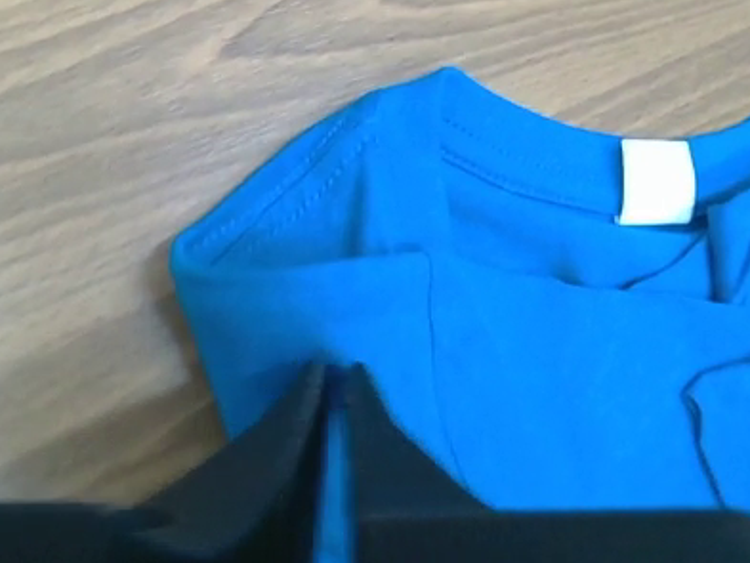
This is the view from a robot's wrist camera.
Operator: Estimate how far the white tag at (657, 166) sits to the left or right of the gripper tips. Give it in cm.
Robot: It's 8.9 centimeters right.
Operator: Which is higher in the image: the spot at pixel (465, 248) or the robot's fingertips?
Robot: In the image, the spot at pixel (465, 248) appears higher than the robot's fingertips.
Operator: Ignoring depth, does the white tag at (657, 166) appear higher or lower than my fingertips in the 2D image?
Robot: The white tag at (657, 166) is higher in the 2D image.
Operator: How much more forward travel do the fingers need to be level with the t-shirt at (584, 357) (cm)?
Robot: 2.9 centimeters more.
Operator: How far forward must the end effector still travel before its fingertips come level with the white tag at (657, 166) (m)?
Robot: About 0.078 meters.
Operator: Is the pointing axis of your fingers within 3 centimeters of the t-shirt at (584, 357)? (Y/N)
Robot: N.
